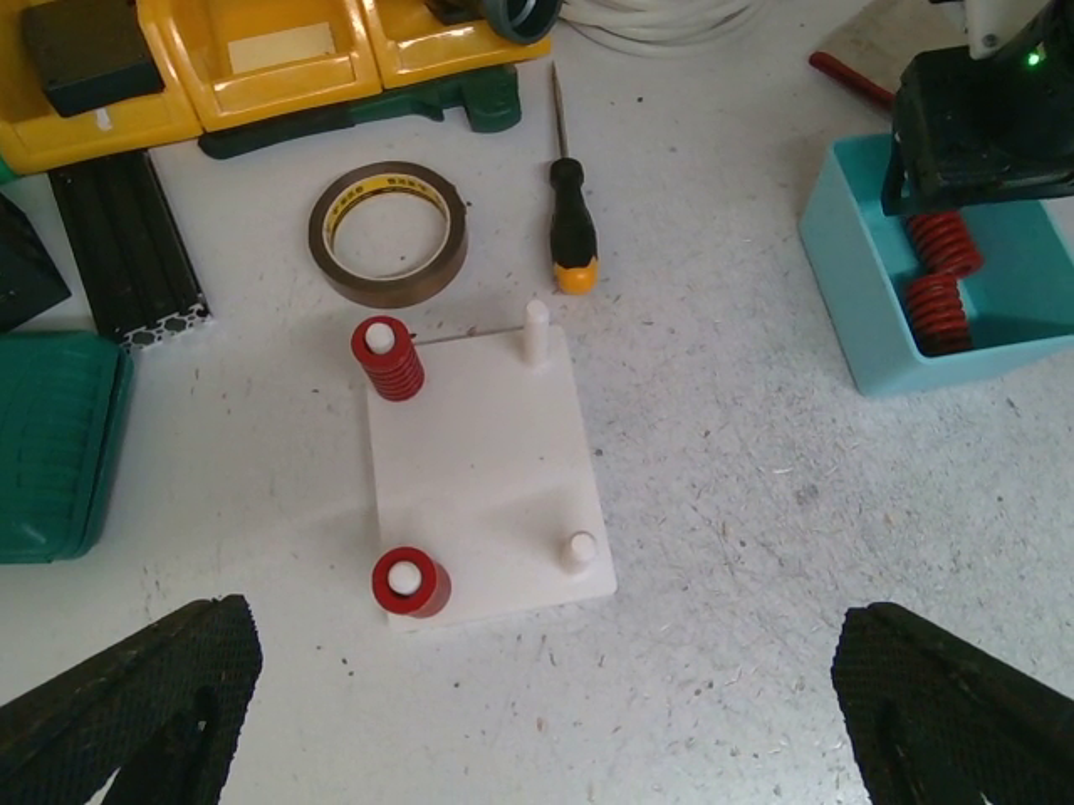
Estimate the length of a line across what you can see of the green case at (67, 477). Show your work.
True size ≈ 12.1 cm
Edges: (67, 332), (67, 559)
Size in the image = 559 - 332 = 227 px
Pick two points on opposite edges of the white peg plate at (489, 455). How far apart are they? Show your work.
True size ≈ 16.0 cm
Edges: (452, 338), (505, 613)
Size in the image = sqrt((505 - 452)^2 + (613 - 338)^2) = 280 px
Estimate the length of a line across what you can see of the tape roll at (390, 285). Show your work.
True size ≈ 9.8 cm
Edges: (309, 234), (465, 234)
Size in the image = 465 - 309 = 156 px
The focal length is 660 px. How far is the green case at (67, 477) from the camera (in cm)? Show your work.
Distance = focal length * true size / size in the image = 660 * 12.1 / 227 = 35.2 cm
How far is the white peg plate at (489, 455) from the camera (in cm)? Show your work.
Distance = focal length * true size / size in the image = 660 * 16.0 / 280 = 37.7 cm
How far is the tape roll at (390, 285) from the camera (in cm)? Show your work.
Distance = focal length * true size / size in the image = 660 * 9.8 / 156 = 41.5 cm
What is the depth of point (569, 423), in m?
0.372
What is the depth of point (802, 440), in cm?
38.6
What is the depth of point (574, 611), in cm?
35.1
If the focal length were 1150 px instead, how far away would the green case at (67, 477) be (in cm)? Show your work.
Distance = focal length * true size / size in the image = 1150 * 12.1 / 227 = 61.3 cm
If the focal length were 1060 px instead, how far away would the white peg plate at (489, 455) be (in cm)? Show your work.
Distance = focal length * true size / size in the image = 1060 * 16.0 / 280 = 60.6 cm
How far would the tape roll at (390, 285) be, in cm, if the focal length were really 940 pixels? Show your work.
Distance = focal length * true size / size in the image = 940 * 9.8 / 156 = 59.1 cm
